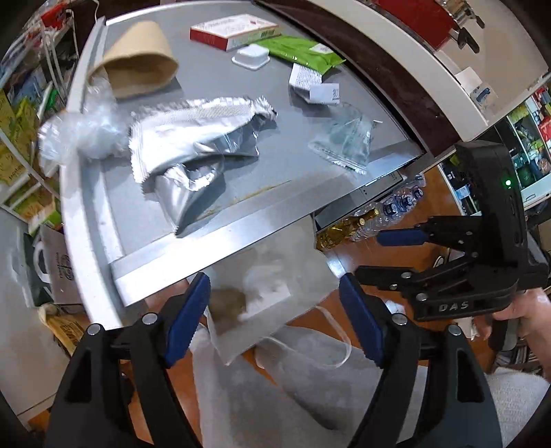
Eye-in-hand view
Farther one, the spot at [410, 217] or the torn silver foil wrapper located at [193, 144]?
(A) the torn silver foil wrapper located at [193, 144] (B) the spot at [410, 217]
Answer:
B
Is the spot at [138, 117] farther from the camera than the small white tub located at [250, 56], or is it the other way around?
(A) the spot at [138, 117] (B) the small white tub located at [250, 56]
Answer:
B
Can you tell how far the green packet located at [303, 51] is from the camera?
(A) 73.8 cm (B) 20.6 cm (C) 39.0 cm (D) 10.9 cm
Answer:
B
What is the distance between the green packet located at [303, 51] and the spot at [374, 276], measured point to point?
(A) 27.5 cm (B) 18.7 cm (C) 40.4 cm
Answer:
A
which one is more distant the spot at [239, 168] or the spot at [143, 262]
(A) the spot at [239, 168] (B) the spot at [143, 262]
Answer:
A
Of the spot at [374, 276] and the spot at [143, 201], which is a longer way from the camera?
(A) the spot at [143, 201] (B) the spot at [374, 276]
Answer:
B
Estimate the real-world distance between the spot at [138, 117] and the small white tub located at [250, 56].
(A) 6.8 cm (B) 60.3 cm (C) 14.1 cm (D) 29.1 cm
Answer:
C
